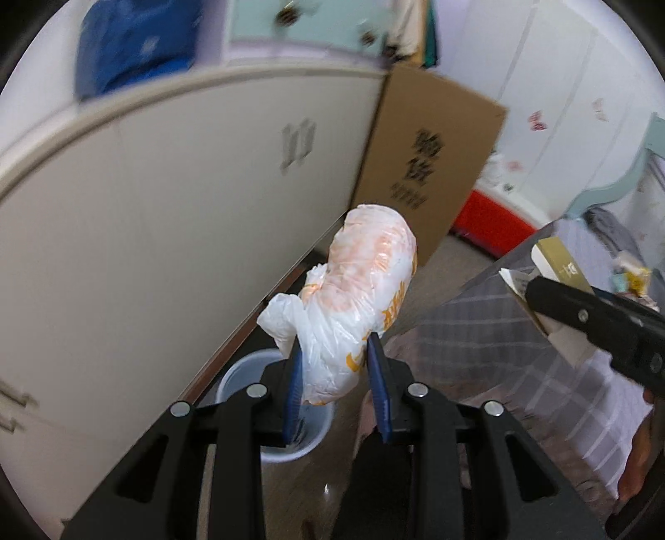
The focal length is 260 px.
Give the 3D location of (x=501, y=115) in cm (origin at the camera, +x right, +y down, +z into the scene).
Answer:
(56.4, -54.4, 59.2)

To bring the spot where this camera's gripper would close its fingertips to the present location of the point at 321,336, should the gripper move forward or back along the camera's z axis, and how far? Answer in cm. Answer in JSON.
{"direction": "back", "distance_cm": 1.9}

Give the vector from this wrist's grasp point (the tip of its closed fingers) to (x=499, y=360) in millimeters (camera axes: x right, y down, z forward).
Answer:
(241, 87, 172)

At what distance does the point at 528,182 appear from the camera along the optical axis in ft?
3.900

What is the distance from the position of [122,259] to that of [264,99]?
347mm

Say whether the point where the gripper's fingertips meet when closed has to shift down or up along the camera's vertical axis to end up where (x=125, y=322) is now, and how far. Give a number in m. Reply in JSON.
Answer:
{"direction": "down", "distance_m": 0.039}

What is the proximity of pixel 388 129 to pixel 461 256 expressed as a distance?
829 millimetres

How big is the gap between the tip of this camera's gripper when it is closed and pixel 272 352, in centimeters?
45.4

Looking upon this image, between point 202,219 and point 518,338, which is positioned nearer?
point 518,338

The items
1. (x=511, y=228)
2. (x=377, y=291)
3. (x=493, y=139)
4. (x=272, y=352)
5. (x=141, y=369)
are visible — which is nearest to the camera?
(x=377, y=291)

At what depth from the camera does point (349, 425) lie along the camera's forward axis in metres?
0.694

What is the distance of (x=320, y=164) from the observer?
0.696m

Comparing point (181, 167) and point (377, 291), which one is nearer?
point (377, 291)

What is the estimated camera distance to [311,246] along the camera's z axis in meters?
1.015

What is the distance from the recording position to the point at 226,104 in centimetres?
29.7

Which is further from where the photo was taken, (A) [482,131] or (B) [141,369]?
(A) [482,131]

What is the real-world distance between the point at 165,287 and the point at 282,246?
1.392ft

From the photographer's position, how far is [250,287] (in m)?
0.704

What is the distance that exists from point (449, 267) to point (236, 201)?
3.628 ft

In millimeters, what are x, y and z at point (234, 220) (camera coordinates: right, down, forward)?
(-203, -116, 487)

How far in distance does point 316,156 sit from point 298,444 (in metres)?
0.765

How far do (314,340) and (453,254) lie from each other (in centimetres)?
138.0

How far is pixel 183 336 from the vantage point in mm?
492

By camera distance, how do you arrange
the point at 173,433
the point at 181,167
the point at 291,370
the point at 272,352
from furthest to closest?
the point at 272,352
the point at 181,167
the point at 291,370
the point at 173,433

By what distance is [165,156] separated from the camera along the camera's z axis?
0.258m

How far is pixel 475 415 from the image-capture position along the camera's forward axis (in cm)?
6.6

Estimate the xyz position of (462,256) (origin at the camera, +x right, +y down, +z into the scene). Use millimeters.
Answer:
(724, -115, 1314)
